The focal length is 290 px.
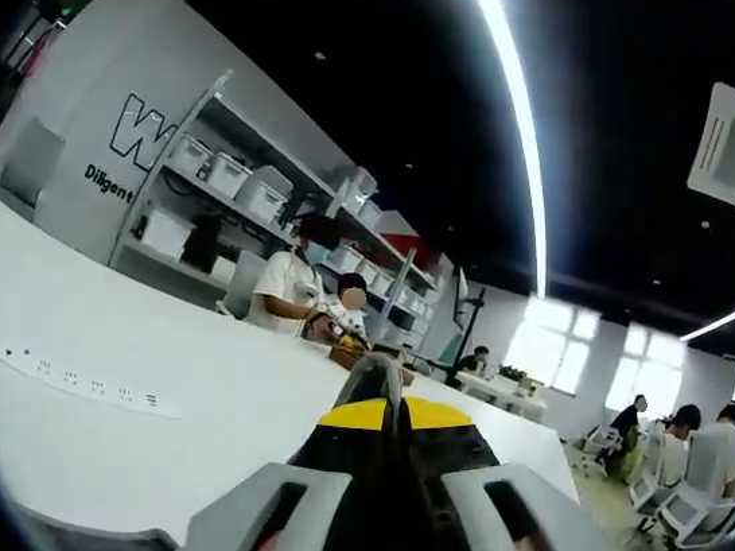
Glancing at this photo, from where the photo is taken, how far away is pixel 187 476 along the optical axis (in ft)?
0.63

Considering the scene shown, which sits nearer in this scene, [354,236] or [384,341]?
[354,236]

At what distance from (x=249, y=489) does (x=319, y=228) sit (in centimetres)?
150.2

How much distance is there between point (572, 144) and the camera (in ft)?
6.06

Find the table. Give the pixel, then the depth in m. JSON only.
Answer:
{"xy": [225, 420], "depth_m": 0.340}

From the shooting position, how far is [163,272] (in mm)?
2008

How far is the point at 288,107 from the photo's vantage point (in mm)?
2508

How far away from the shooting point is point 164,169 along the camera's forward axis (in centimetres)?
178.1

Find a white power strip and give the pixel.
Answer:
(84, 383)

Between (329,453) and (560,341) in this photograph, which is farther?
(560,341)

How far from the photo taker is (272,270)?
4.408ft

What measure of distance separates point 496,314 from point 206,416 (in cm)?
575.3

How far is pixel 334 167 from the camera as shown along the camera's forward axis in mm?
3172

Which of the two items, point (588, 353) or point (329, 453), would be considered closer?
point (329, 453)

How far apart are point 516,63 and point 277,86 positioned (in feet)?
7.37

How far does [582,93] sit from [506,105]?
2.186 ft

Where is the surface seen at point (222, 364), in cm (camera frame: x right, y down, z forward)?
(-31.1, 18.7, 53.2)

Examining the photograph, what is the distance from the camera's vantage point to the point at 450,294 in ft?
18.49

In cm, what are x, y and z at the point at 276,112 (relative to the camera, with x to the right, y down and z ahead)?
(-94.4, -161.9, 243.1)
